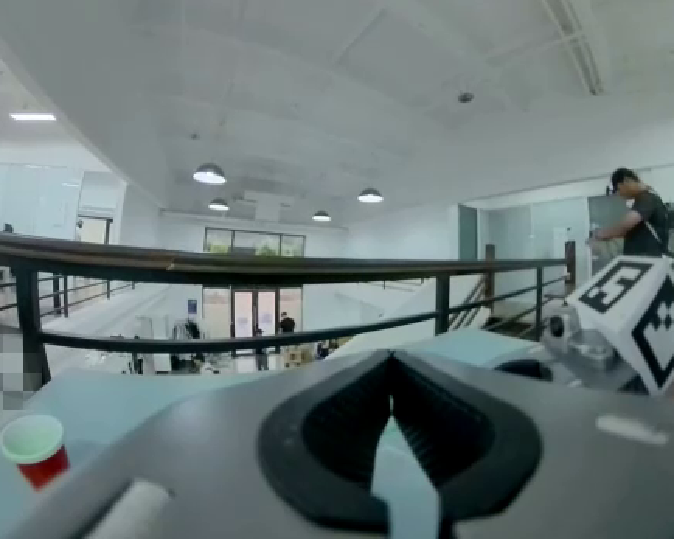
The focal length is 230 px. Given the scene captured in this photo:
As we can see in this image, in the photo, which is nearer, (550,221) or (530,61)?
(530,61)

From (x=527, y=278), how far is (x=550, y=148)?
126.06 inches

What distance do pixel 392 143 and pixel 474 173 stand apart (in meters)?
2.119

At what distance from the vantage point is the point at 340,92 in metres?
3.385

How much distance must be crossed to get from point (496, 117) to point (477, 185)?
1.459 m

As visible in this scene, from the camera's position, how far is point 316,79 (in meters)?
3.126

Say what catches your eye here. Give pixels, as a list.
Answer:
- person (640,213)

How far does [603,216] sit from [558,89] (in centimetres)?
317.0

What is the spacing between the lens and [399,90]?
3169 millimetres

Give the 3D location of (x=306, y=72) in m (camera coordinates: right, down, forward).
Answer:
(-0.616, -3.016, 2.960)

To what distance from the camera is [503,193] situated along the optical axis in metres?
3.459

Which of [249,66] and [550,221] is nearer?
[249,66]

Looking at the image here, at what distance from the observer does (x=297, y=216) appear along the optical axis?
24.190ft

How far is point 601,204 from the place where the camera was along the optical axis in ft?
9.852

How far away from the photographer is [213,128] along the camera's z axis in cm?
441.1

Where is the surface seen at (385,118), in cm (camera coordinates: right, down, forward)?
(87.6, -299.8, 401.7)

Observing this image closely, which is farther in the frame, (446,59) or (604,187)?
(604,187)

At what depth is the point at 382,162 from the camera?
584.5cm
